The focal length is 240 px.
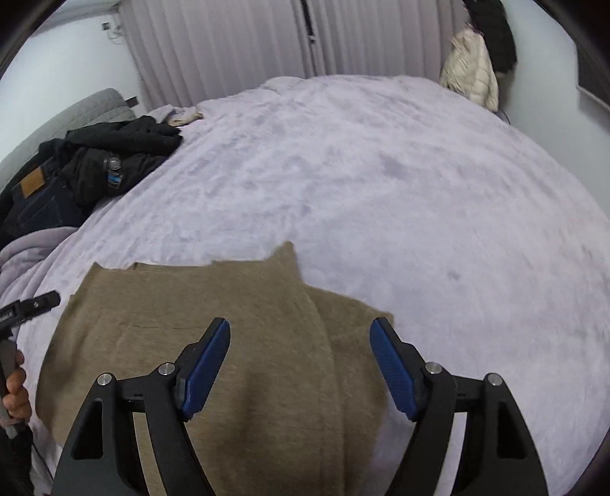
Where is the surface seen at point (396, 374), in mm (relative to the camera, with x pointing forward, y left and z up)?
(78, -38, -44)

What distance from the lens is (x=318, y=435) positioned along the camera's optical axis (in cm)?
11.7

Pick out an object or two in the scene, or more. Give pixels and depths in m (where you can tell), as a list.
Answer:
- black garment [495, 34]
- cream puffer coat [473, 72]
- sweater [267, 343]: 0.171 m

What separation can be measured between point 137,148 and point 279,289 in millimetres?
581

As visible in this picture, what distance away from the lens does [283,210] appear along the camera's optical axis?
285mm

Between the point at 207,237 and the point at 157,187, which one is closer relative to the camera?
the point at 207,237

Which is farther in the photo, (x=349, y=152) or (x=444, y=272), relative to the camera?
(x=349, y=152)

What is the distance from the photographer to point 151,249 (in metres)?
0.290

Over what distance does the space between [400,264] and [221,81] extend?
183.1 centimetres

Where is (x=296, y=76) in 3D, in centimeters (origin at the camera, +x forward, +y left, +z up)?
(123.7, 1.3, 125.6)

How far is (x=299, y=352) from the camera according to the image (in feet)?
0.522

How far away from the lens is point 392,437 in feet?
0.366

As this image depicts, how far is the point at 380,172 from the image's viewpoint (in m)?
0.289

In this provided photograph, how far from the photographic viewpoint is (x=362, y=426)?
11.6 cm

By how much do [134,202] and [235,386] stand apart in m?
0.474

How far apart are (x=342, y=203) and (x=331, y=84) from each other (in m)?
0.832

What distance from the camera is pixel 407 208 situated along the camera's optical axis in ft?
0.785

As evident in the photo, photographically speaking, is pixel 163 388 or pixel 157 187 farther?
pixel 157 187
